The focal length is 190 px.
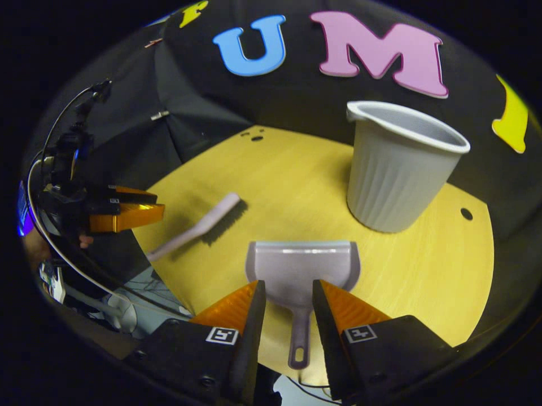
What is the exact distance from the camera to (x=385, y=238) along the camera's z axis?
313mm

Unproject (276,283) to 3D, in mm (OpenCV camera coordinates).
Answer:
(7, 160, 286)

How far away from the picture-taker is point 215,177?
56.4cm

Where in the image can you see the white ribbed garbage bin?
(399, 163)

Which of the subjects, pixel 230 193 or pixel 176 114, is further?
pixel 176 114

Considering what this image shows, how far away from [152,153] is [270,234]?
2.992 feet

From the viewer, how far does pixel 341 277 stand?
0.893 feet

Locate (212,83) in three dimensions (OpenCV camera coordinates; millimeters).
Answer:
(-322, -705, 711)

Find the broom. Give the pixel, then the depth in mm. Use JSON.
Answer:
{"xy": [199, 228], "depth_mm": 331}

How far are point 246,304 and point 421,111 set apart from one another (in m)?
0.589

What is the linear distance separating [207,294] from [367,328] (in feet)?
1.022

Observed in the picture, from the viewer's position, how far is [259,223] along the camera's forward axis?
399mm

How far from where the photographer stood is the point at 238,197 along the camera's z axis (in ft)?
1.298

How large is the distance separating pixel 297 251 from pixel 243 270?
11.1cm

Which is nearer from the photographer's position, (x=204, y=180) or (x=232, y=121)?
(x=204, y=180)

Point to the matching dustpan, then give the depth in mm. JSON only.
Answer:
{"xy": [300, 268], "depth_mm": 299}

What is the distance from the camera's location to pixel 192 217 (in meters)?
0.443

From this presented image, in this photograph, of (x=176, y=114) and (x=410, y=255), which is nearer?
(x=410, y=255)

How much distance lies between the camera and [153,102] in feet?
2.308

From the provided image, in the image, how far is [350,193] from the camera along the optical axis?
1.192 ft
